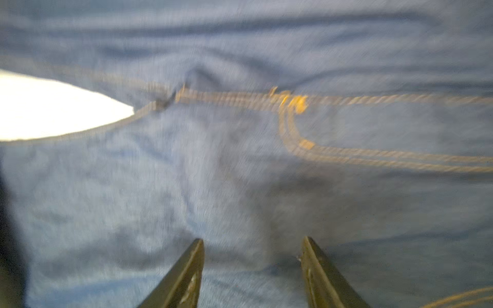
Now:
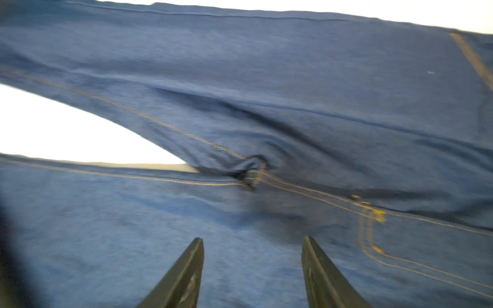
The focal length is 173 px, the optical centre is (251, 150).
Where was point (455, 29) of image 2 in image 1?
out of view
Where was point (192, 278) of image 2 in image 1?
on the gripper
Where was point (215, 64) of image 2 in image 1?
[256, 16]
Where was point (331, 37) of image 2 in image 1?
out of view
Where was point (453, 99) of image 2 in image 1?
out of view
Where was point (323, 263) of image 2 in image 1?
on the gripper
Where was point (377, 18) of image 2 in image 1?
out of view
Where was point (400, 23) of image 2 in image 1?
out of view
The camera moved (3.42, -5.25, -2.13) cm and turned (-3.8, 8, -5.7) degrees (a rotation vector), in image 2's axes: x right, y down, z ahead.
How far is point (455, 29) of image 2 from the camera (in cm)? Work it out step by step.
In image 1: out of view, so can't triangulate
Estimated depth ≈ 17.6 cm
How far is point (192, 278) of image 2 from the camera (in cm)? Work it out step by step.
In image 1: it moves with the camera, so can't triangulate
Estimated depth ≈ 8.5 cm
